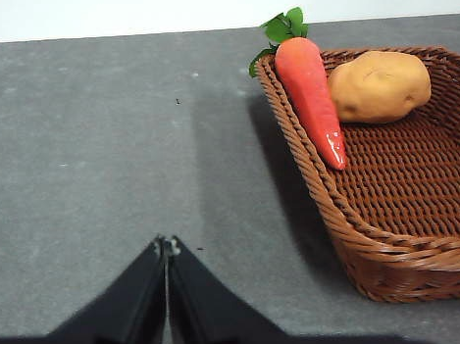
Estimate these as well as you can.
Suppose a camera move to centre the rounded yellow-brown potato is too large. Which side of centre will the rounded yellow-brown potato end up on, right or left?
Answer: left
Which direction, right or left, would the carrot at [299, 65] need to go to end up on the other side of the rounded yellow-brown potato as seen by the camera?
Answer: right
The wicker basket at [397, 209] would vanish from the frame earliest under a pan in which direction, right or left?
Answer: left
